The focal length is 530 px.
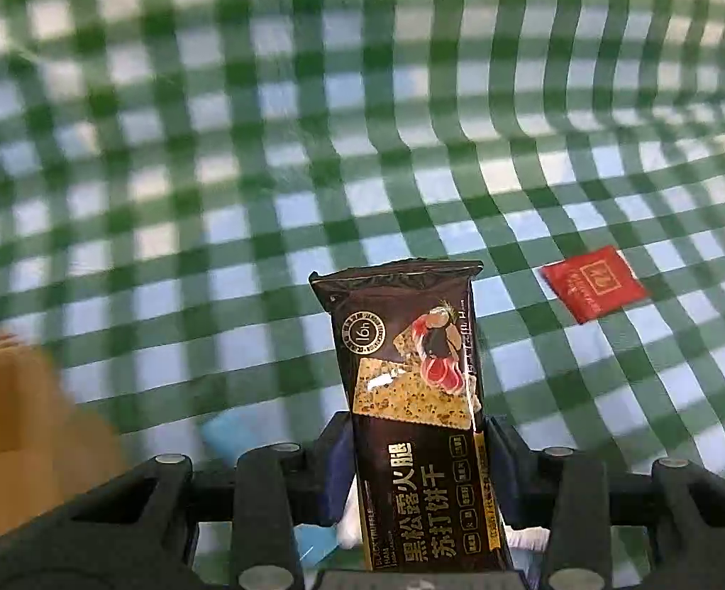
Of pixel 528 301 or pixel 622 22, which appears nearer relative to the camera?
pixel 528 301

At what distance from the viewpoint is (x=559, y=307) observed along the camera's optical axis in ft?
1.26

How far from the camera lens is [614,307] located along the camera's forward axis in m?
0.38

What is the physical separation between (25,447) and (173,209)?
22.9 centimetres

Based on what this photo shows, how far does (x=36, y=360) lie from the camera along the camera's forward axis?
21.6 cm

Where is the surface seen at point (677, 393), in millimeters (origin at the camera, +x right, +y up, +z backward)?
(234, -75, -339)

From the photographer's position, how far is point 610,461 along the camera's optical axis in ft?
1.03

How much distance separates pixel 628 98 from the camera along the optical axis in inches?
19.70

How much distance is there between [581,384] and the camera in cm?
34.7

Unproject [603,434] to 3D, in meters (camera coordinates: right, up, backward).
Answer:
(0.163, -0.096, -0.325)

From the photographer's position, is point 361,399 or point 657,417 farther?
point 657,417

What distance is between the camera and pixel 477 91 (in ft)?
1.54

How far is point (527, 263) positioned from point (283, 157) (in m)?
0.23

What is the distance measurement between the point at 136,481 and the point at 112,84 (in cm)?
39.6

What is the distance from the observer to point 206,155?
43.9 centimetres

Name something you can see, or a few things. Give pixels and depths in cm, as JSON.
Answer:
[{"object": "light blue packet", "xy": [233, 434], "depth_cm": 32.2}, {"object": "flat red sachet", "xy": [595, 283], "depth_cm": 39.5}, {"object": "dark brown cracker packet", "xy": [411, 385], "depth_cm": 14.6}, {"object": "green checked cloth", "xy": [297, 72], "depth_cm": 42.0}]

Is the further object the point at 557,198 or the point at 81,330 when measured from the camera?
the point at 557,198

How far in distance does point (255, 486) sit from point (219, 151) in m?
0.40
